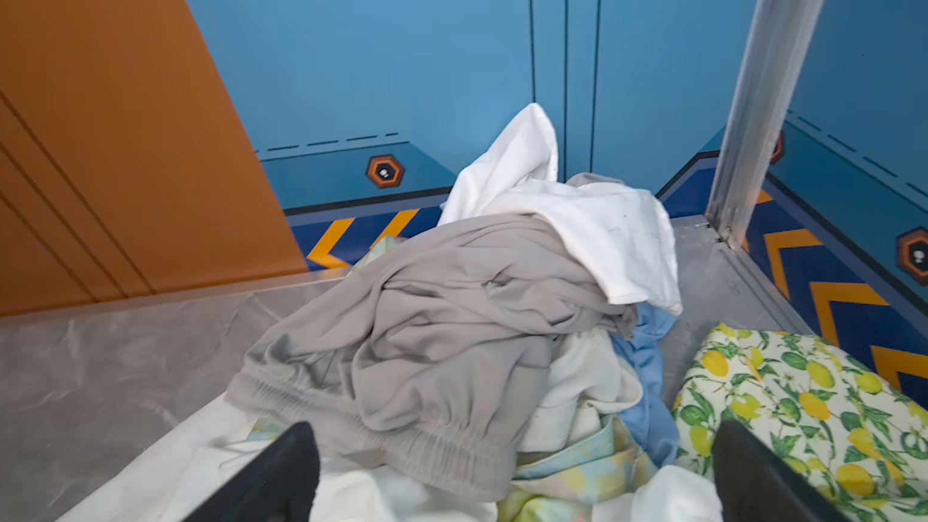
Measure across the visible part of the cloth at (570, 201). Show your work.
Real size ≈ 23.1 cm
Opposite edges: (477, 159), (674, 248)
Size in the image = √((674 - 477)² + (248 - 159)²) = 216 px
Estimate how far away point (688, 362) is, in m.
0.392
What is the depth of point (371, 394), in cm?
31.4
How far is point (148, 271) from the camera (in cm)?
52.3
